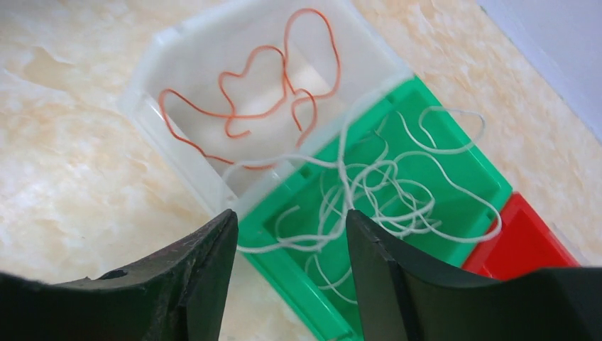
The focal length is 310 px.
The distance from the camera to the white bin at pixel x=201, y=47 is 21.3 cm.
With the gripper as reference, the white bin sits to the left.
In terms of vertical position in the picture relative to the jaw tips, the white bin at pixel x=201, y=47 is further up.
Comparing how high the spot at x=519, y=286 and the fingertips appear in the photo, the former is lower.
